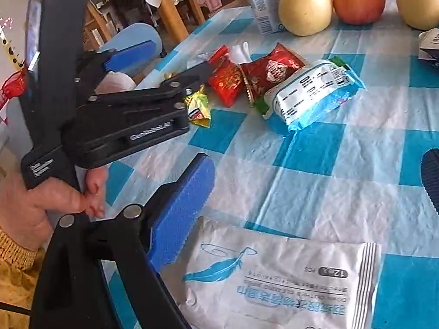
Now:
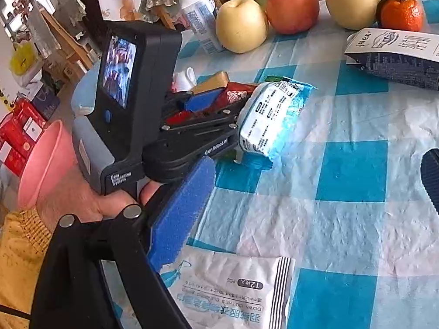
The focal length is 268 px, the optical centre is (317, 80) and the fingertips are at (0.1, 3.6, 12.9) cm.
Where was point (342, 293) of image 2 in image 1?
[428, 278]
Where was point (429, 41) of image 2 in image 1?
out of view
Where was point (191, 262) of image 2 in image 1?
[257, 250]
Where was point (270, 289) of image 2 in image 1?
[355, 278]
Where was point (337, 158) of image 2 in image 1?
[418, 145]
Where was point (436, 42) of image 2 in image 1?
out of view
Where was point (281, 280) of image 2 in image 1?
[367, 268]
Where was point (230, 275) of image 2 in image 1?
[309, 263]
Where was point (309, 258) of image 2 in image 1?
[395, 244]
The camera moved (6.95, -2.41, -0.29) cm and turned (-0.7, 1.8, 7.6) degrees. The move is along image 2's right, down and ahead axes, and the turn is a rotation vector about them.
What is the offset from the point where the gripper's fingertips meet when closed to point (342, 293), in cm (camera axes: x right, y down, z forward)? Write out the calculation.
In image 1: (428, 278)
Lens distortion: too large to triangulate
Estimated depth ≈ 13.6 cm
Right of the camera ≈ 1.7 cm
Down from the camera ≈ 14.2 cm
Offset = (right, down, depth) − fingertips = (1.7, 14.2, 13.6) − (0.1, 3.6, 12.9) = (1.6, 10.6, 0.7) cm
Is that point where the fingertips would close? no
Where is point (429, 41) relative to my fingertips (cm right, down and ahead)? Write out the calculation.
In image 1: out of view, so can't triangulate
Estimated depth ≈ 24.7 cm
Right of the camera ≈ 11.1 cm
Down from the camera ≈ -3.9 cm
Offset = (right, down, depth) − fingertips = (11.1, -3.9, 24.7) − (0.1, 3.6, 12.9) = (11.0, -7.5, 11.8) cm
Is that point where the fingertips would close? no
